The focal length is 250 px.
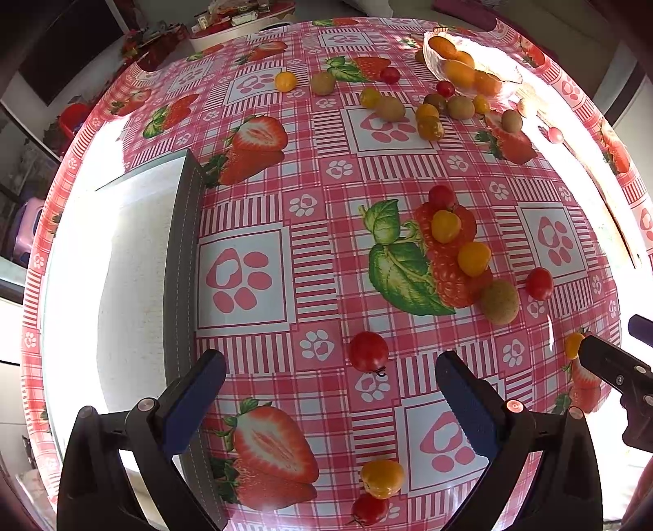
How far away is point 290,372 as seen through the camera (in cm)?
13.9

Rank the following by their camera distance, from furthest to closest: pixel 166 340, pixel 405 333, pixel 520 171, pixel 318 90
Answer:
pixel 318 90, pixel 520 171, pixel 405 333, pixel 166 340

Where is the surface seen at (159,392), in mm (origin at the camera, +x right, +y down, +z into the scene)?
(-120, 80, 135)

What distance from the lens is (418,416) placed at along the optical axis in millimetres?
125

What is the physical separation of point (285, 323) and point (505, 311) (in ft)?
0.427

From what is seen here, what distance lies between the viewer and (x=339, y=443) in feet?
0.409

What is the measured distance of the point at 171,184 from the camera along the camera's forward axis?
0.181 metres

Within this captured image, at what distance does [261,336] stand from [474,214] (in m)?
0.166

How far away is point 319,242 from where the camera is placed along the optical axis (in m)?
0.159

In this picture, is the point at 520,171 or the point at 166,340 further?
the point at 520,171

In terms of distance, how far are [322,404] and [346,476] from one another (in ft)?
0.166

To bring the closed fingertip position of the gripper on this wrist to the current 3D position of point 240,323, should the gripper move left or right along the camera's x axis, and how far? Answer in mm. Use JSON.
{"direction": "left", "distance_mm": 55}

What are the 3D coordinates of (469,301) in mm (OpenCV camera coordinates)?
(88, 14, 140)

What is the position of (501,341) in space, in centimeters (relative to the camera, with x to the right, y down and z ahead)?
(11.0, 4.0, 13.1)

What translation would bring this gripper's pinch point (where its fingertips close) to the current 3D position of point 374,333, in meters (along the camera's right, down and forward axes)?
(0.025, -0.005, 0.005)

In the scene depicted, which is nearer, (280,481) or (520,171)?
(280,481)

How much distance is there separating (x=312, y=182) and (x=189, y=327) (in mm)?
131

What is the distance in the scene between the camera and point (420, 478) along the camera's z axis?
112mm

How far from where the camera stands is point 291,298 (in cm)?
15.0

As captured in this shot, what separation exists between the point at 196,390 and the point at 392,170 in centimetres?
18.1

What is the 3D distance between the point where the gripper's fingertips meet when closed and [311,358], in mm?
17

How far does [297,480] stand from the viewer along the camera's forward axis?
0.390ft

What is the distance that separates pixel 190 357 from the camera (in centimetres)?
13.7

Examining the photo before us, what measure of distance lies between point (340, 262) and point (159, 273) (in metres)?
0.135

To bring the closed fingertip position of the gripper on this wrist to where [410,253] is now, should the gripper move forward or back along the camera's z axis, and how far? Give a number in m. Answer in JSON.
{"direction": "forward", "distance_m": 0.021}

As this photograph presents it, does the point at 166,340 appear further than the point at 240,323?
No

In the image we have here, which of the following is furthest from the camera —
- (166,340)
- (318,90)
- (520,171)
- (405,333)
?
(318,90)
